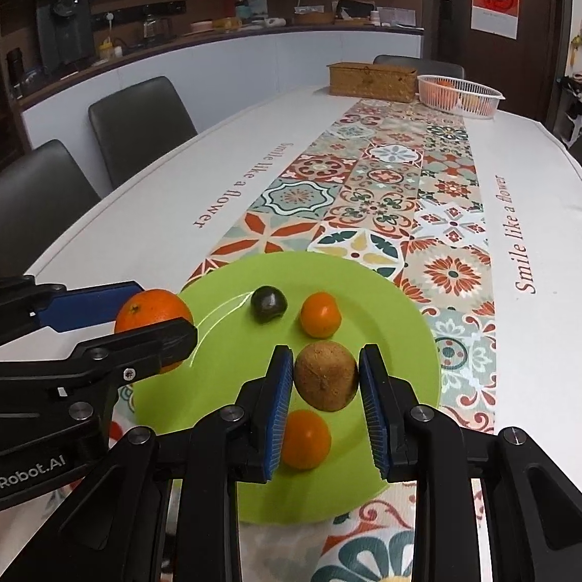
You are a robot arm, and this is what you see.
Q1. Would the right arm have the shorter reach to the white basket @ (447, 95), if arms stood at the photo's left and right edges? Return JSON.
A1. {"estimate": "yes"}

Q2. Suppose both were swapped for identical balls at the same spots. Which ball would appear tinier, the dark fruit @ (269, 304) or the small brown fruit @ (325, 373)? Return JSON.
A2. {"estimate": "the dark fruit"}

